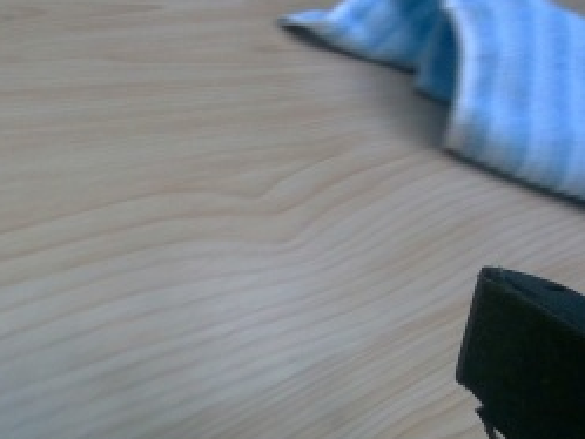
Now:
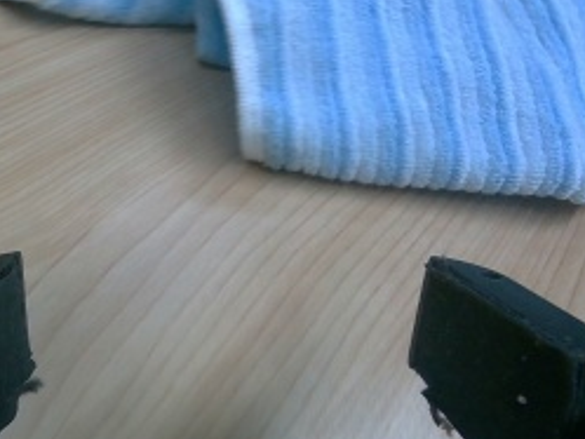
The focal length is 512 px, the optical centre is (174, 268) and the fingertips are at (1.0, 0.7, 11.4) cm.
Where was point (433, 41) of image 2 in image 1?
out of view
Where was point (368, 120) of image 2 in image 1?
[545, 133]
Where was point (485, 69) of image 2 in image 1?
out of view
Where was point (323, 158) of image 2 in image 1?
[506, 154]
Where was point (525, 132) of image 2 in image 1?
out of view
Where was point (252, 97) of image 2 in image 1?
[468, 98]
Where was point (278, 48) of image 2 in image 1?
[494, 72]
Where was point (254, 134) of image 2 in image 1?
[461, 124]
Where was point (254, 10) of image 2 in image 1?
[483, 45]
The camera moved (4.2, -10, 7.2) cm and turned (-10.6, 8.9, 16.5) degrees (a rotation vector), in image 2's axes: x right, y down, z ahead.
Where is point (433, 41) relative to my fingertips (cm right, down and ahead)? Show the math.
Match in image 1: out of view, so can't triangulate
Depth by eye ≈ 17.2 cm
Right of the camera = (x - centre x) * depth / focal length = (433 - 174) * 17.2 / 512 = 8.7 cm
Down from the camera = (y - centre y) * depth / focal length = (41 - 268) * 17.2 / 512 = -7.6 cm
Offset = (right, down, depth) - fingertips = (8.7, -7.6, 17.2) - (1.0, 0.7, 11.4) = (7.7, -8.3, 5.8) cm
Would the fingertips close on that exact spot? no
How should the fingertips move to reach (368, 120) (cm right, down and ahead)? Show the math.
Match in image 1: (545, 133)
Lens distortion: small
With the camera's turn undone = (545, 133) rotated by (10.6, -8.9, -16.5) degrees = (396, -47)
Parallax in y = -47 - 120 = -167 px
Pixels from centre = -47 - 268 = -315 px
Depth = (focal length * move down - pixels from centre * move ahead) / parallax = (512 * (-10) - (-315) * 7.2) / (-167) = (-5120 - (-2268)) / (-167) = -2852 / (-167) = 17.1 cm
Right of the camera = (x - centre x) * depth / focal length = (368 - 174) * 17.1 / 512 = 6.5 cm
Down from the camera = (y - centre y) * depth / focal length = (120 - 268) * 17.1 / 512 = -4.9 cm
Offset = (right, down, depth) - fingertips = (6.5, -4.9, 17.1) - (1.0, 0.7, 11.4) = (5.5, -5.6, 5.7) cm
Would the fingertips close on that exact spot? no
